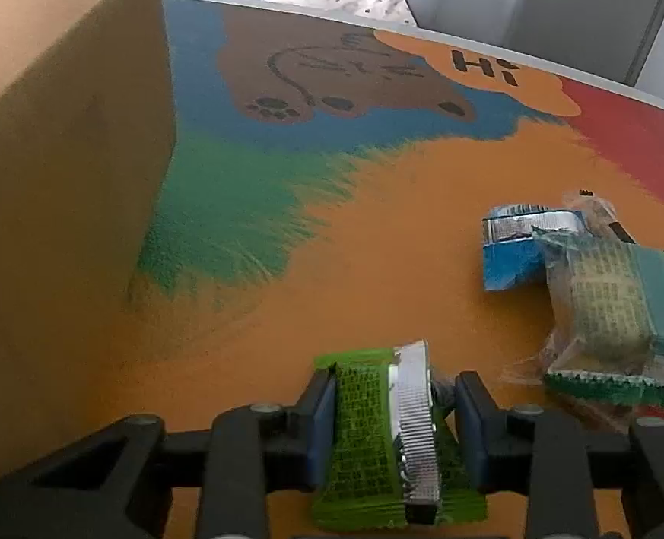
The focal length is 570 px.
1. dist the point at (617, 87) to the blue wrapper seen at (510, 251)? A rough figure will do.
0.33 metres.
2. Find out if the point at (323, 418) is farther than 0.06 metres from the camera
Yes.
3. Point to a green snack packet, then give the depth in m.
(362, 440), 0.13 metres
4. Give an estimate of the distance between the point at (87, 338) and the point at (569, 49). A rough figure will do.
1.98 metres.
